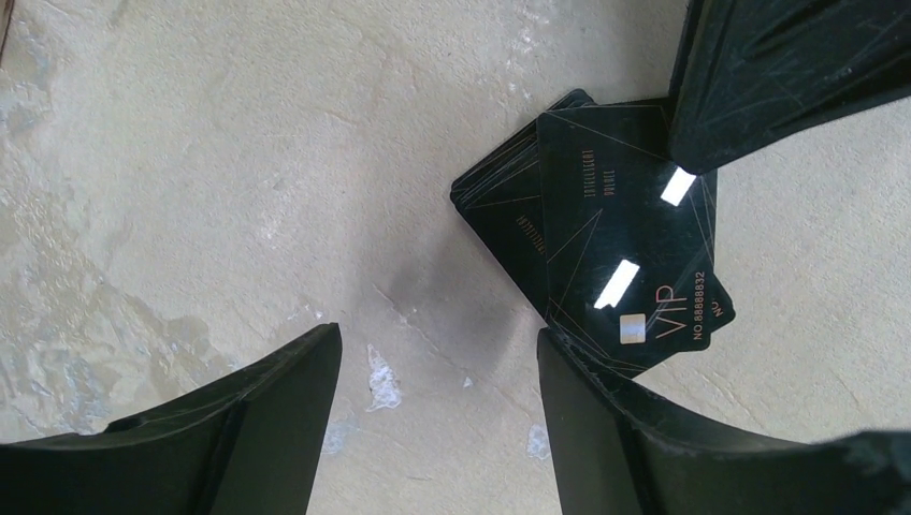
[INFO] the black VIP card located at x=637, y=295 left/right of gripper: right
